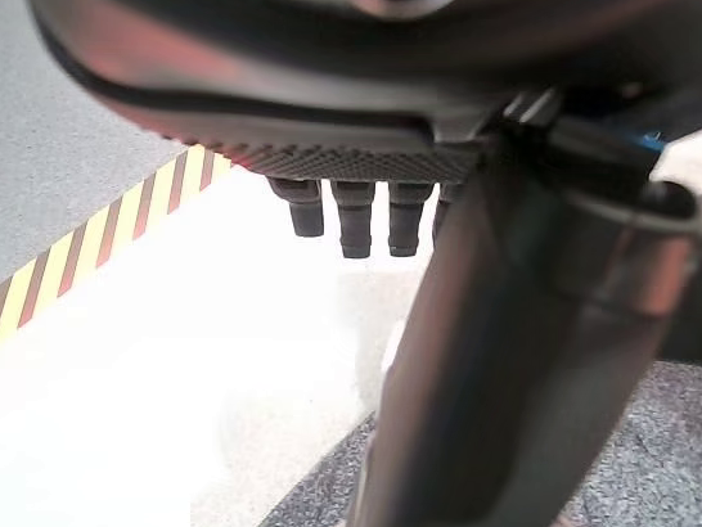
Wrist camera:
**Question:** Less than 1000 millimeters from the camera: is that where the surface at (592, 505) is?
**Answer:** Yep.

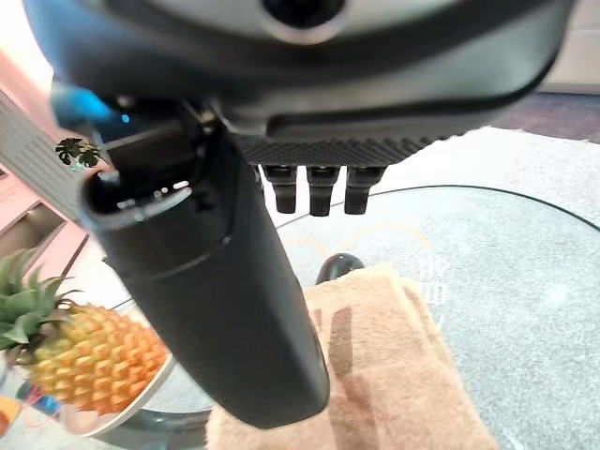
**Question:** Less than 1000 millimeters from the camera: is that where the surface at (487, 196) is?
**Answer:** Yep.

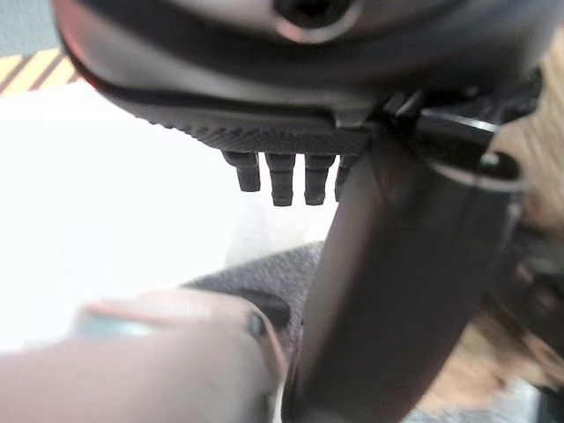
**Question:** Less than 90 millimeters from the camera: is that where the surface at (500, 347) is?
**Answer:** Nope.

